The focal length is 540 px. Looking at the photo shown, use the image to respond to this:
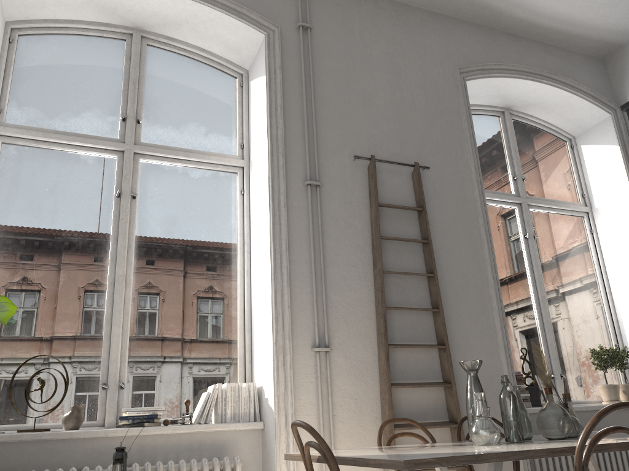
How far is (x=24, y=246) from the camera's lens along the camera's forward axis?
11.4 ft

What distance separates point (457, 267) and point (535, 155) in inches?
87.1

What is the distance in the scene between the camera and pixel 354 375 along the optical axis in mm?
3519

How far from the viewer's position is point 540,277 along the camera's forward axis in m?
5.05

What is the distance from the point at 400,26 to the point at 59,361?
3750mm

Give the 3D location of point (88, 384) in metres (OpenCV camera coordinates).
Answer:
(-1.40, 0.89, 3.37)

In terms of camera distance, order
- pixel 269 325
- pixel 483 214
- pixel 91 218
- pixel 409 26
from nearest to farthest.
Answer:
1. pixel 269 325
2. pixel 91 218
3. pixel 483 214
4. pixel 409 26

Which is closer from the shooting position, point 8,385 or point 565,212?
point 8,385

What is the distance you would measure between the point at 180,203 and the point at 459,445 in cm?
254

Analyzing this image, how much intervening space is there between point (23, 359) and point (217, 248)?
4.66ft

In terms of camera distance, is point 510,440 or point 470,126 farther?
point 470,126

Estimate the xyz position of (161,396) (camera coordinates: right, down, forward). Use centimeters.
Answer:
(-98, 101, 351)

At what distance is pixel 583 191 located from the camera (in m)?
5.71

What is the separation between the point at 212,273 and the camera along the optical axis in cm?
391

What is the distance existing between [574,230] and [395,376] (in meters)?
2.98

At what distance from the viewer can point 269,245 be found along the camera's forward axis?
361 centimetres

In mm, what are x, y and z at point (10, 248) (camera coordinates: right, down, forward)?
(-1930, 54, 3454)

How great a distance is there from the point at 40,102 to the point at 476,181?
3.33 metres

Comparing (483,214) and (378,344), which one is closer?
(378,344)

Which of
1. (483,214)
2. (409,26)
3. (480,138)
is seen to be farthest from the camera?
(480,138)

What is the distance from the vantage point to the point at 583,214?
560 cm

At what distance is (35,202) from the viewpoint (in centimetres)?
360

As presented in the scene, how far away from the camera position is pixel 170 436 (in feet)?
10.6
